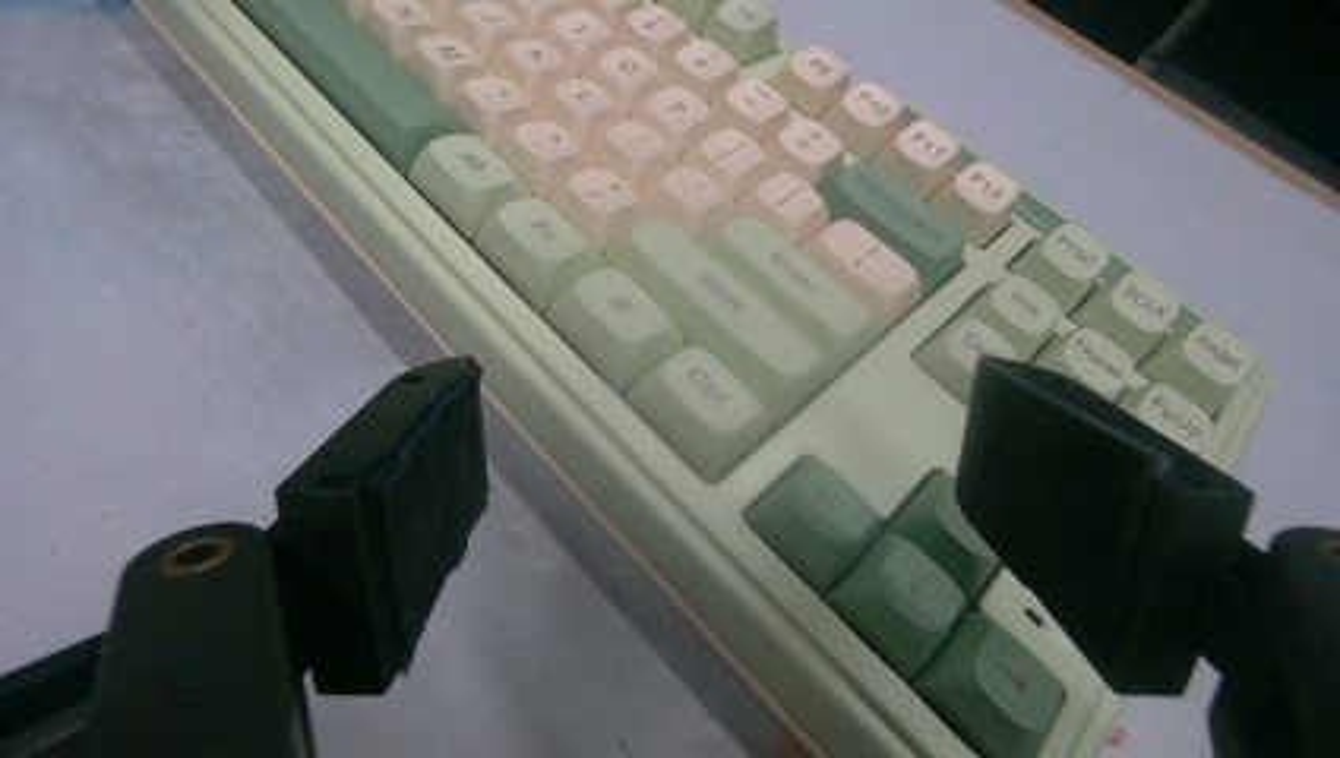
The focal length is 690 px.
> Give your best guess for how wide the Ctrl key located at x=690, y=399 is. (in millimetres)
Roughly 22 mm.
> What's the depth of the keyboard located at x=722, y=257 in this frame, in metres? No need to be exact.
Roughly 0.15 m.
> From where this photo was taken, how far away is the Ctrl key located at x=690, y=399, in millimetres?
Roughly 123 mm.
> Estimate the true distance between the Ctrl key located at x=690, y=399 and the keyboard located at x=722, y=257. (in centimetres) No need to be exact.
Roughly 4 cm.
